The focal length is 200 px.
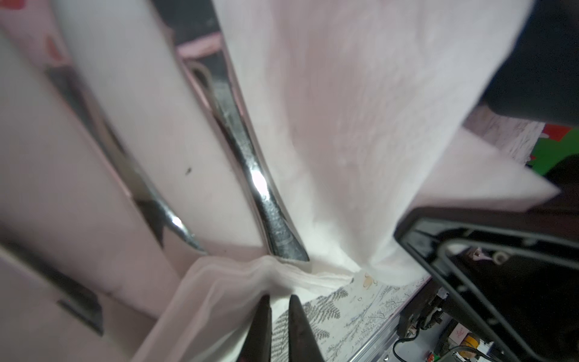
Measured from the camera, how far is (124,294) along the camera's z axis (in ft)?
0.200

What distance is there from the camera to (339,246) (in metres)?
0.104

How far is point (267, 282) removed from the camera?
0.289ft

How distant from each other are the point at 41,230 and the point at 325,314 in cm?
14.8

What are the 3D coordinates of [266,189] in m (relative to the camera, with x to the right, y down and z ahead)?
(-0.005, 0.000, 0.073)

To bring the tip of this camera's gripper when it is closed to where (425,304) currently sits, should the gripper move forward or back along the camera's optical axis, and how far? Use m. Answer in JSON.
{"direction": "forward", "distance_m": 0.173}

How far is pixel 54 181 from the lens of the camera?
0.044m

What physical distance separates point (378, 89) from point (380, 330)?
26.7cm

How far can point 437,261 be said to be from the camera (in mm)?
72

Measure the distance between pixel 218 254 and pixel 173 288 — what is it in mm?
17

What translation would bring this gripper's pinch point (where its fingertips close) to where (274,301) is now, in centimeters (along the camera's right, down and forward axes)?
(-0.2, -0.2, 0.0)

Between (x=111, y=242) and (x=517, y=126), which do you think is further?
(x=517, y=126)

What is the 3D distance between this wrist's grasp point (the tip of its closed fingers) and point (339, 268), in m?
0.040

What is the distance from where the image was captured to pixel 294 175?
7.7 cm

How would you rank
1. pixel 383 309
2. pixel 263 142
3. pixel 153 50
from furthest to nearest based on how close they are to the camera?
pixel 383 309, pixel 263 142, pixel 153 50

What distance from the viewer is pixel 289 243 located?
3.56 inches

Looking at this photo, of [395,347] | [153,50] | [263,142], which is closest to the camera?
[153,50]

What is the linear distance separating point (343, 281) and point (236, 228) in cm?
7.8

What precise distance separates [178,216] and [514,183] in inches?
4.24

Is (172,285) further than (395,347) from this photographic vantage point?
No

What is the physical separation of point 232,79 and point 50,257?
2.39 inches

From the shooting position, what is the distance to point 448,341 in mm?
539

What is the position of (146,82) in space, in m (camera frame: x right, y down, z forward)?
(-0.031, -0.023, 0.046)

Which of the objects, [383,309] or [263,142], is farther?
[383,309]

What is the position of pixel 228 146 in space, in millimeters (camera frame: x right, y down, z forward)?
(-16, -12, 61)

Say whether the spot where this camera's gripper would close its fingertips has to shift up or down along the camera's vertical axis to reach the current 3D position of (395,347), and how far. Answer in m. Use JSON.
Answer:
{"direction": "down", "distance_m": 0.159}

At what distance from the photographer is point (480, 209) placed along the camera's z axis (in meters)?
0.065
